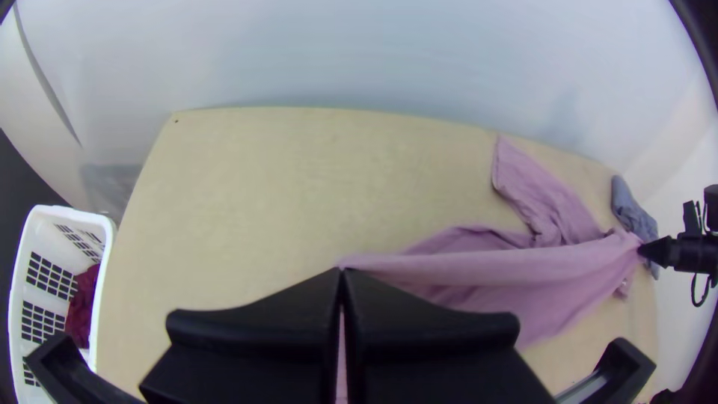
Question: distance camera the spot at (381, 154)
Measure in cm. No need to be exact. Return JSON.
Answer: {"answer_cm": 35}

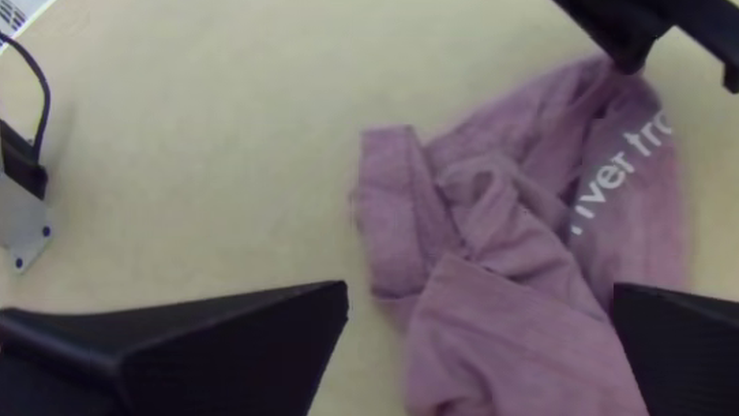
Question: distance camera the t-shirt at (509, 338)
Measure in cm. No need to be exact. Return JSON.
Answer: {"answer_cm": 20}

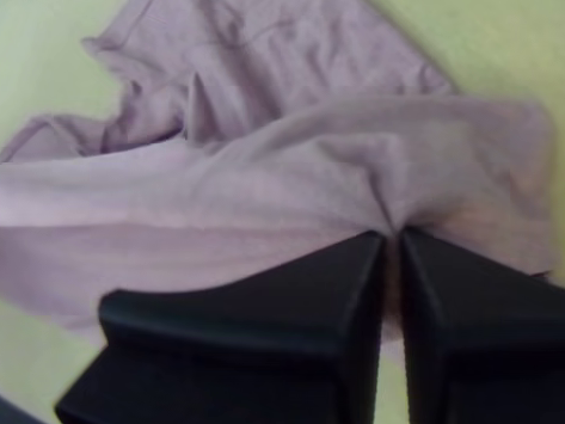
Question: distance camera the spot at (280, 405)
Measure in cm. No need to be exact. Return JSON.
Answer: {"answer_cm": 4}

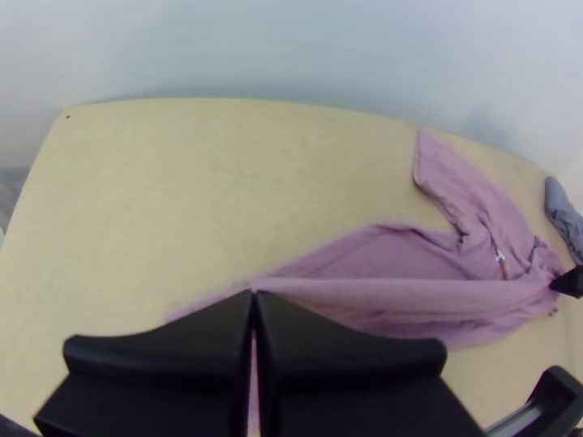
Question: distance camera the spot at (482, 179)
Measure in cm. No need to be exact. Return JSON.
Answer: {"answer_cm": 41}

